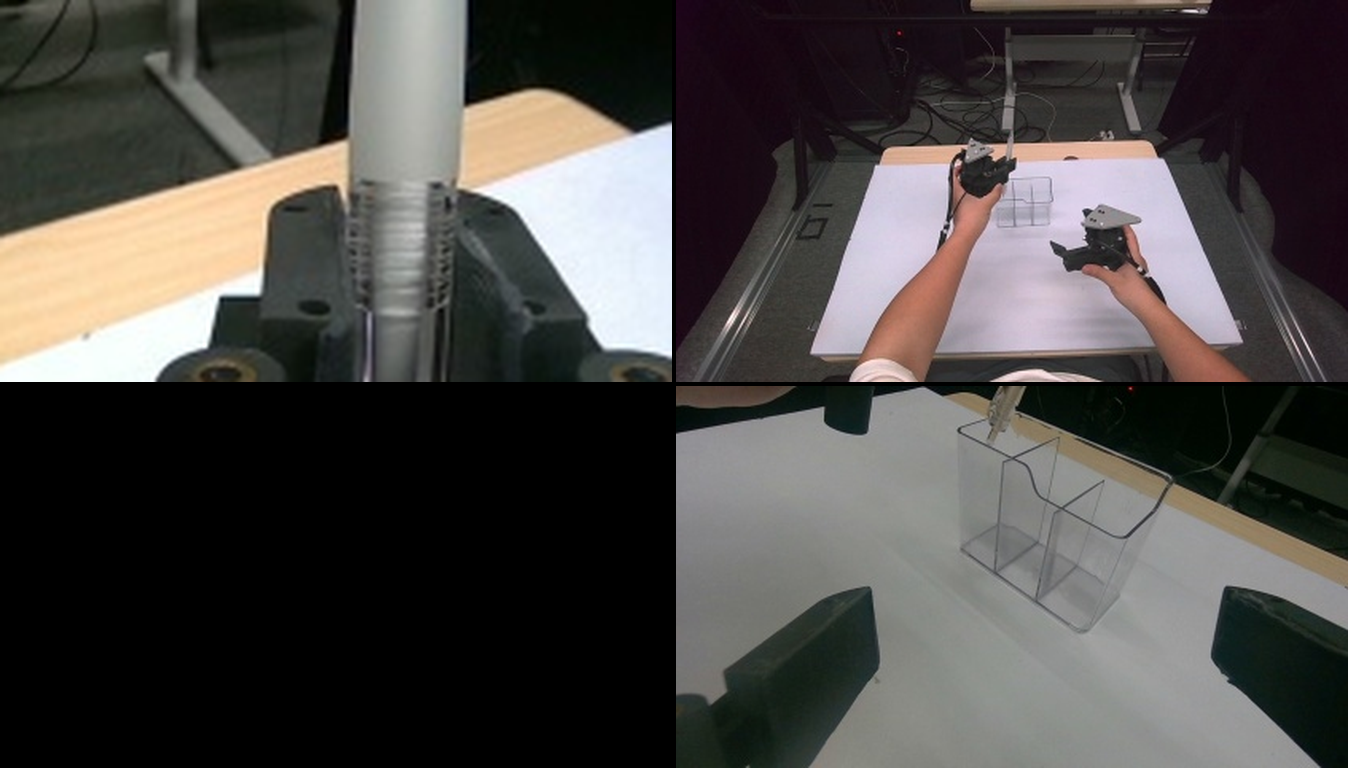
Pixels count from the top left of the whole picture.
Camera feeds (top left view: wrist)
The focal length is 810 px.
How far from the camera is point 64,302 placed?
0.348 meters

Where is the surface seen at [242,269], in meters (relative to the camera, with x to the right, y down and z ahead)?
(-0.044, 0.038, 0.383)

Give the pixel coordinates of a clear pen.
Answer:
(407, 179)

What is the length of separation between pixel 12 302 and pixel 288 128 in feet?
4.714

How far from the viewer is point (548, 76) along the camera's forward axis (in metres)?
1.307

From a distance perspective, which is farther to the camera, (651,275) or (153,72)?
(153,72)

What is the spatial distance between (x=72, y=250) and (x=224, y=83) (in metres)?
1.547

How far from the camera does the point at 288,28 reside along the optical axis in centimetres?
219.8

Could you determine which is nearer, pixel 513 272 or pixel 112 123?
pixel 513 272

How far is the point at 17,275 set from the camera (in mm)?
358

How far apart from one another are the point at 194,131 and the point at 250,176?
1286 mm

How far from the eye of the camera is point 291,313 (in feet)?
0.258

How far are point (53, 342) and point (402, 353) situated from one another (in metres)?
0.271

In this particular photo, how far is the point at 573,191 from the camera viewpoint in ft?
1.427

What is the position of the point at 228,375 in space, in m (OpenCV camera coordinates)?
(-0.010, 0.017, 0.072)

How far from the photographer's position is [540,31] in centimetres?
129.8

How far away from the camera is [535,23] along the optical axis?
1296 mm
